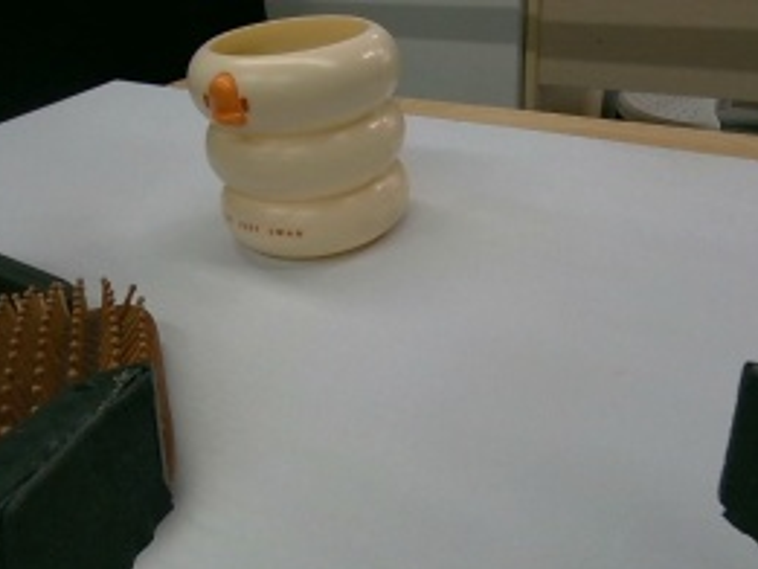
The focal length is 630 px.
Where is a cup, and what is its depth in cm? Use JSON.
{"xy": [294, 79], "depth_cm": 27.1}
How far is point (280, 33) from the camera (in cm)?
33.1
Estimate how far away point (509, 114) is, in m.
0.509
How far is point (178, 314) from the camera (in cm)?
30.1
